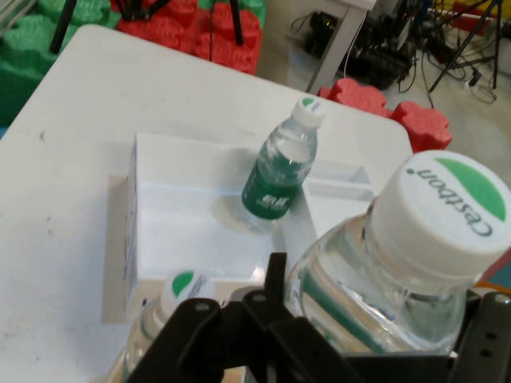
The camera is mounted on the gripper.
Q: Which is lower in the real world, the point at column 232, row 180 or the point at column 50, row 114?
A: point at column 50, row 114
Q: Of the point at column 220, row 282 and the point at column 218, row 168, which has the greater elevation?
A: point at column 220, row 282
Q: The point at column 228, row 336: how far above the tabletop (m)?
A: 0.324
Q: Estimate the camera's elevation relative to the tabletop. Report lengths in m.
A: 0.443
